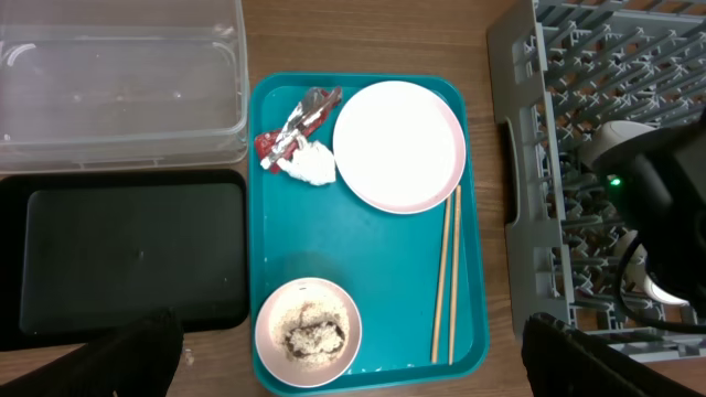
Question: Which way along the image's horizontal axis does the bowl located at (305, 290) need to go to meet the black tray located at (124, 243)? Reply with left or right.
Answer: left

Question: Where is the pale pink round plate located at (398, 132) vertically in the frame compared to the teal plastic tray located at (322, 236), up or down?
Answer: up

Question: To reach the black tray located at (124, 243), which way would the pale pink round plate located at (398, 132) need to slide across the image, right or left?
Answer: left

